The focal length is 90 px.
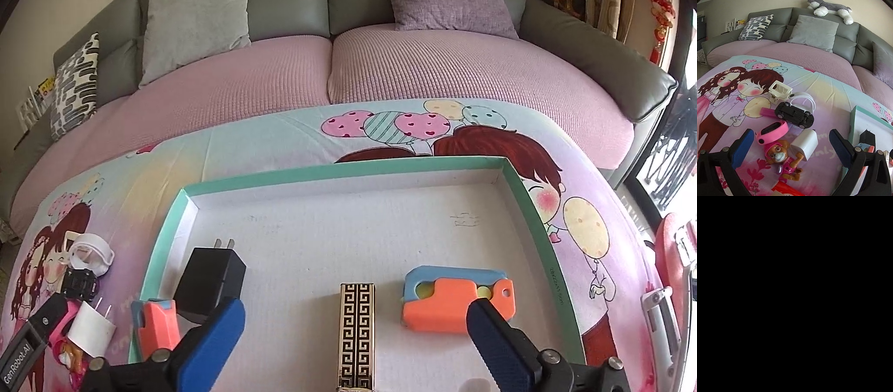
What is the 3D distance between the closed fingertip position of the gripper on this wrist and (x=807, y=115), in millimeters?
54

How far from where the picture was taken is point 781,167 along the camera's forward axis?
0.345 ft

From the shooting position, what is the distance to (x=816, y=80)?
12.24 inches

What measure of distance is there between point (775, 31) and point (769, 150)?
113.0cm

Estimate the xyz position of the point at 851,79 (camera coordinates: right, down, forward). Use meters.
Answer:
(0.290, -0.096, 0.408)

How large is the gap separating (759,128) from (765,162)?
7.0 centimetres

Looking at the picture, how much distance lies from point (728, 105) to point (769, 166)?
0.17m

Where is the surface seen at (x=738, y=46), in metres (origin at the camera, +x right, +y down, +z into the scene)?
(-0.520, -0.496, 0.651)

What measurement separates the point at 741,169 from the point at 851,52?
1.08 m

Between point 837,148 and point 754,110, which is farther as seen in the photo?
point 754,110

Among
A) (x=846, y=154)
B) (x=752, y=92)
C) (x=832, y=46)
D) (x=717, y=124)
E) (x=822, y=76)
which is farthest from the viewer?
(x=832, y=46)

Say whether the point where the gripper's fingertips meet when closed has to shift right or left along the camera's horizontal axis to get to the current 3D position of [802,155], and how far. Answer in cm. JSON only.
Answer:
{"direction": "right", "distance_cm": 1.8}

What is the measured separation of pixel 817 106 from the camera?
0.754 feet

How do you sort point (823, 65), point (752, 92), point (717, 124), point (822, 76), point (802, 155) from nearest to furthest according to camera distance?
1. point (802, 155)
2. point (717, 124)
3. point (752, 92)
4. point (822, 76)
5. point (823, 65)

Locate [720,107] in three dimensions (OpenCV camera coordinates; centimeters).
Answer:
(-19.1, 2.2, 18.2)

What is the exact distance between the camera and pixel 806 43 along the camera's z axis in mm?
683

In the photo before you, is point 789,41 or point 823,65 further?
point 789,41

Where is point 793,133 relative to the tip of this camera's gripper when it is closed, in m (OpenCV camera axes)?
(0.003, 0.027, 0.046)

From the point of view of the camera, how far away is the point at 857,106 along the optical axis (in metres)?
0.21

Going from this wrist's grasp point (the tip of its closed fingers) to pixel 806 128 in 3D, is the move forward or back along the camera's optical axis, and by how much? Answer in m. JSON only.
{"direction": "forward", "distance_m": 0.026}

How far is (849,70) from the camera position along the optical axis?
494 mm

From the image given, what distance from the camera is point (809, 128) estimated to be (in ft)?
0.61

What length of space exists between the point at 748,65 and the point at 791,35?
60.6cm

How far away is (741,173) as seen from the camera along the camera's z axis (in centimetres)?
9.8

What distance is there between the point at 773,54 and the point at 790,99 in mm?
401

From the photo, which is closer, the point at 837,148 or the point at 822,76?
the point at 837,148

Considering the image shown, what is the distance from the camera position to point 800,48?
61.3cm
